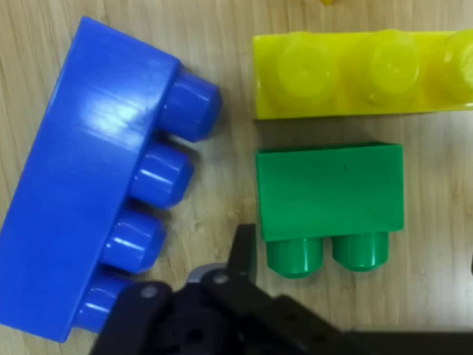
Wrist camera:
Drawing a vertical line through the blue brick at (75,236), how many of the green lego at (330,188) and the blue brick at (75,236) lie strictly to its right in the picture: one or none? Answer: one
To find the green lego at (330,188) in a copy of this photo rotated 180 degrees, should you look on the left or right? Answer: left
